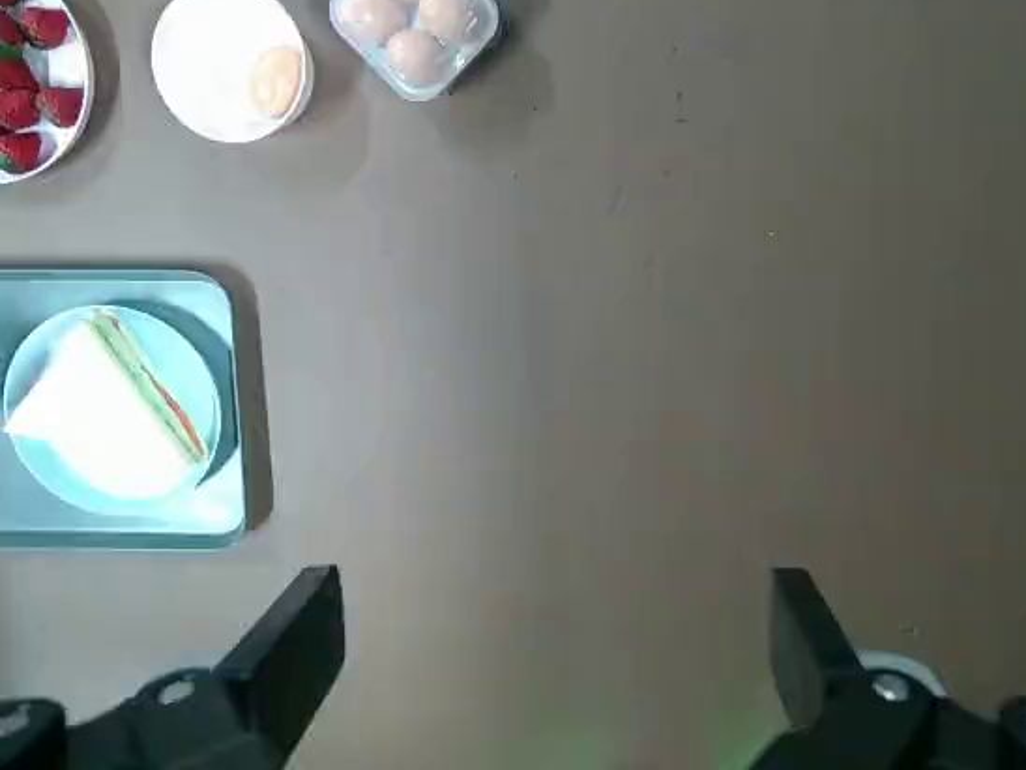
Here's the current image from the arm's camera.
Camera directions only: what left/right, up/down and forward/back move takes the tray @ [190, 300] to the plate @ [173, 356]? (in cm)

left: 1.2, then down: 4.8, then back: 0.4

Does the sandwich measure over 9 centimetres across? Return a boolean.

True

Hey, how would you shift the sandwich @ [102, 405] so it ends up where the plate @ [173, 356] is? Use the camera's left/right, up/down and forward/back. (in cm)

right: 3.8, then up: 3.8, then forward: 3.3

